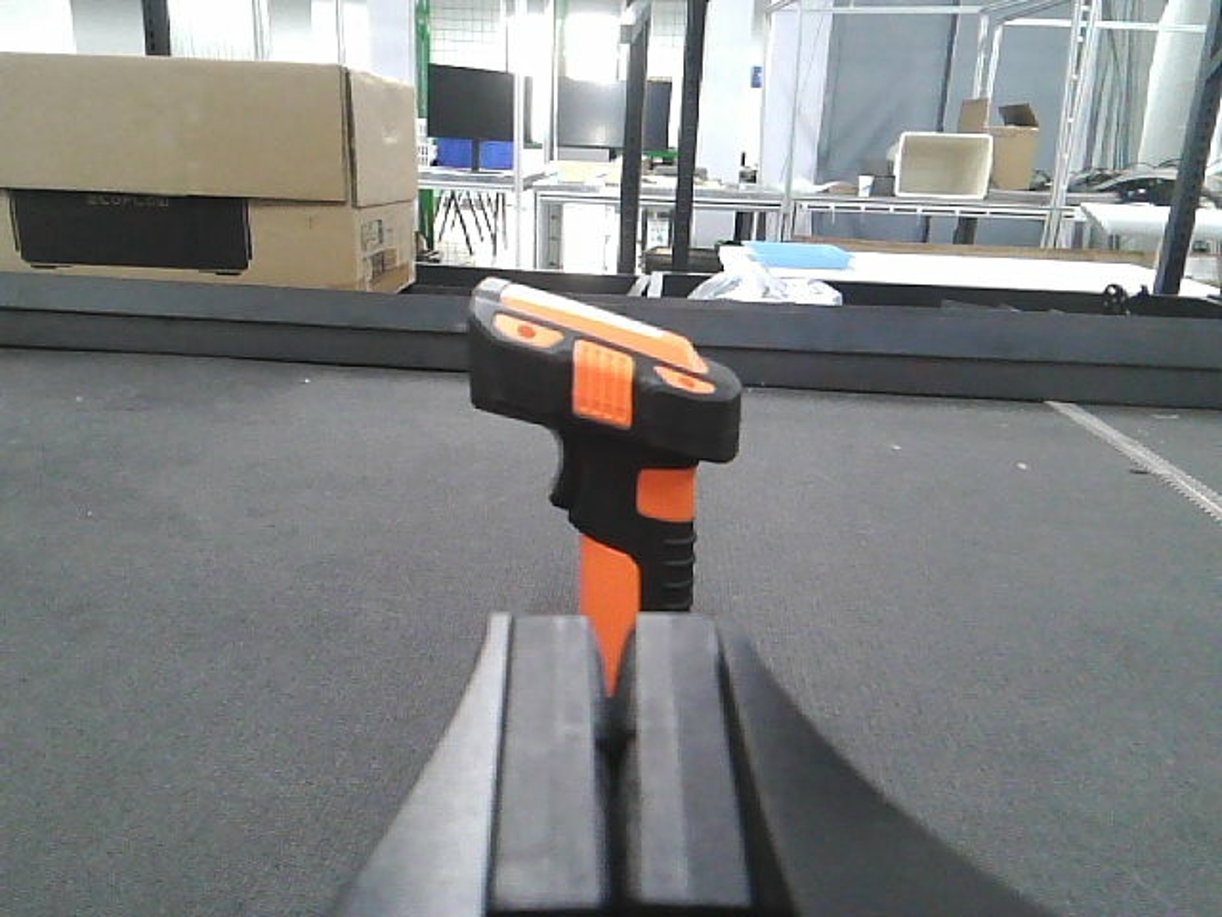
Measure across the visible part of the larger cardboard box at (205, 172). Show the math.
Actual size ≈ 22.0 cm
Opposite edges: (202, 280), (210, 62)
Size in the image = √((210 - 202)² + (280 - 62)²) = 218 px
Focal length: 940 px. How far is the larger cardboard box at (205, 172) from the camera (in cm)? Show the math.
Distance from the camera = focal length × actual size / size in the image = 940 × 22.0 / 218 = 94.9 cm
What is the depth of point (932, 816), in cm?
35.6
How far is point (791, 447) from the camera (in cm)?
77.0
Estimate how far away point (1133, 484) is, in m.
0.709
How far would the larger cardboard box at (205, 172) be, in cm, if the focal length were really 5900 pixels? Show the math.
Distance from the camera = focal length × actual size / size in the image = 5900 × 22.0 / 218 = 595.4 cm
